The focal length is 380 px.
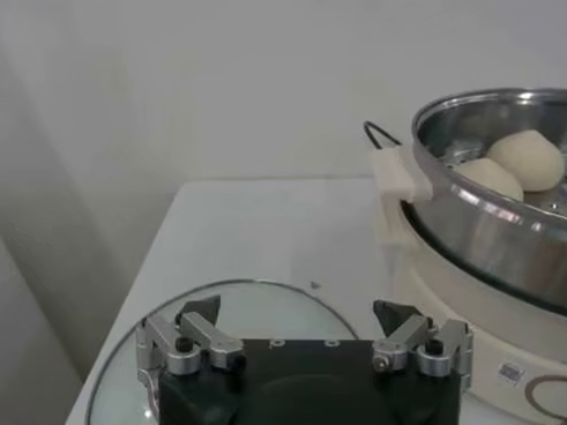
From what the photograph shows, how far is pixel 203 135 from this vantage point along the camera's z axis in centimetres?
67.4

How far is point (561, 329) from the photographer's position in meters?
0.269

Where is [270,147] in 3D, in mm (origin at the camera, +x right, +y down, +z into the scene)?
(-23, -117, 685)

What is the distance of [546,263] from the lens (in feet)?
0.818

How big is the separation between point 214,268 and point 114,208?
0.350 meters

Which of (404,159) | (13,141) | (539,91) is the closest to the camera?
(404,159)

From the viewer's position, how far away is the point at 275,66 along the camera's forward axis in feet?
1.992

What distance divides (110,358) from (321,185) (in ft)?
1.437

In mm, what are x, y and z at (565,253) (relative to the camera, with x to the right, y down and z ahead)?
(177, 26, 239)

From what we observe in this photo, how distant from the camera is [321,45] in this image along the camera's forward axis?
589mm

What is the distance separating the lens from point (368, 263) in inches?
20.70

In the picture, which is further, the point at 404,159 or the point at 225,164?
the point at 225,164

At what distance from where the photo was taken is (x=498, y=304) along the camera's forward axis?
29.0 centimetres

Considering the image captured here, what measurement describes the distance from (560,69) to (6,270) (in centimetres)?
98.5

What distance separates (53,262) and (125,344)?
0.531m

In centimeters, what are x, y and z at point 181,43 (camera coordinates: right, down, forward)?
(-15.9, -26.4, 59.0)

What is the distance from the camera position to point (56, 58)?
23.75 inches

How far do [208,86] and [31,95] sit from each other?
306 millimetres

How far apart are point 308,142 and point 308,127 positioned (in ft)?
0.092

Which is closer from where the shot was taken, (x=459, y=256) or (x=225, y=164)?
(x=459, y=256)

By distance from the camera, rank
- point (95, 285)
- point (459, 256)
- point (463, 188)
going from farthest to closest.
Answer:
point (95, 285), point (459, 256), point (463, 188)

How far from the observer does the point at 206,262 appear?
53.2 cm
